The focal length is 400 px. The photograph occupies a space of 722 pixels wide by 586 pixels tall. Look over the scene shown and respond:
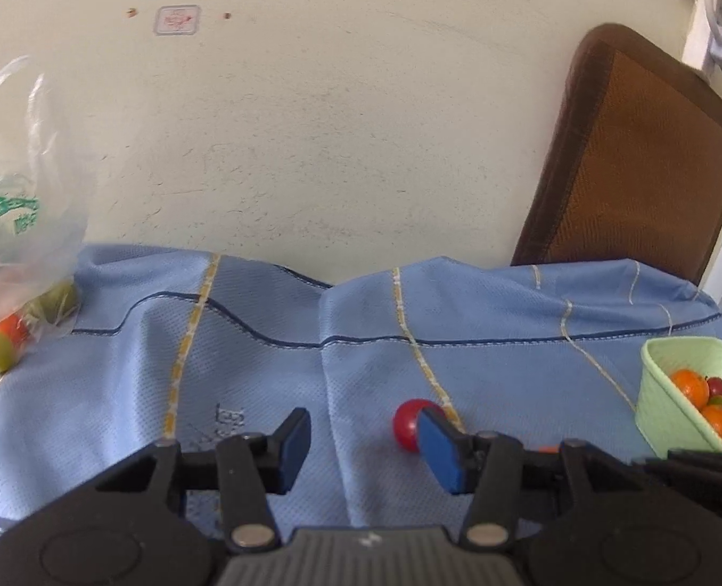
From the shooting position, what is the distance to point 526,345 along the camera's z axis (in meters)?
0.294

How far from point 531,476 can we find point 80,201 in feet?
0.811

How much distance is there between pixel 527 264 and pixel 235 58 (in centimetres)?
31.6

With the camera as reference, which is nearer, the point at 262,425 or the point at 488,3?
the point at 262,425

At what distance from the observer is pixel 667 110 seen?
10.98 inches

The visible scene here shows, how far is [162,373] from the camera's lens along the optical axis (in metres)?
0.174

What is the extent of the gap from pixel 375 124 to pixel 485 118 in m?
0.093

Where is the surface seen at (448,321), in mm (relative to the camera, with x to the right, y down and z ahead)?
(67, 22, 299)

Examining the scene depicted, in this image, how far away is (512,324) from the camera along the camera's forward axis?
310mm

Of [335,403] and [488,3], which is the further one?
[488,3]

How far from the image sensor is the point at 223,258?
26.2 cm

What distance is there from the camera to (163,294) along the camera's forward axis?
0.219 metres

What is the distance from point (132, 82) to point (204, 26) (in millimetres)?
68

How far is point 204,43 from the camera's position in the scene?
0.231 metres

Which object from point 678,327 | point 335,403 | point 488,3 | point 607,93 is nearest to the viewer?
point 335,403

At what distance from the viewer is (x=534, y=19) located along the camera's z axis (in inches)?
9.93

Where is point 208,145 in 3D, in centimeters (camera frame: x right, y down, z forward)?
(-11.6, -11.4, 27.4)

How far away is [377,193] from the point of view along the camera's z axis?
32.1 centimetres

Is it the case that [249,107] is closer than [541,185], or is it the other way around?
[249,107]

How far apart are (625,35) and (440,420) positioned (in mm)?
361

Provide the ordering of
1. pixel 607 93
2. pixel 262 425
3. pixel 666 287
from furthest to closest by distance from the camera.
pixel 666 287
pixel 607 93
pixel 262 425

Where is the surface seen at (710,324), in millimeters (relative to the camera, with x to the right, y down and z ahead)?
(437, 28, 352)

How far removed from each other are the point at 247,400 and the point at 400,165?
21.6 cm
